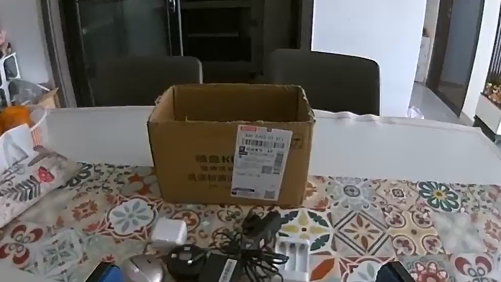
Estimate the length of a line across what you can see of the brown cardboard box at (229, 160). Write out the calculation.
True size ≈ 20.9 cm
Edges: (228, 203), (232, 84)
Apparent size = √((232 - 228)² + (203 - 84)²) = 119 px
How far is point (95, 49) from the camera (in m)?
1.706
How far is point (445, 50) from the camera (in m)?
3.092
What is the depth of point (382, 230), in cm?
46.5
